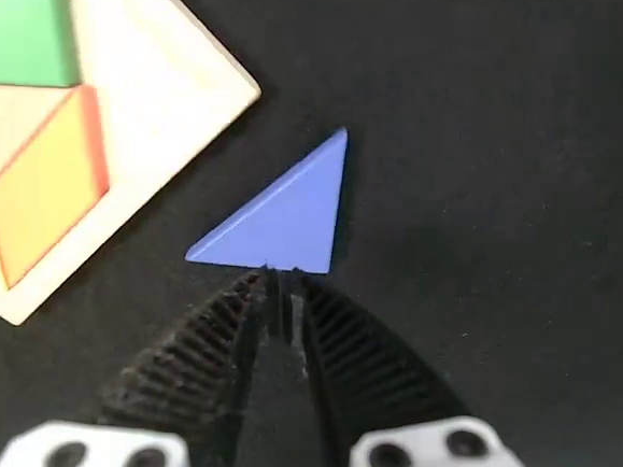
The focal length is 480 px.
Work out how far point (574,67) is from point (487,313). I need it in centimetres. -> It's about 8.8 cm.
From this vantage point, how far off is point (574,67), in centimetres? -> Roughly 14.1 cm.
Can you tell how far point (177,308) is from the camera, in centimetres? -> Roughly 18.0 cm from the viewpoint.
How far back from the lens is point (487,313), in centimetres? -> About 17.8 cm from the camera.
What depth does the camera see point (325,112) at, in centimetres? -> 14.8 cm from the camera.
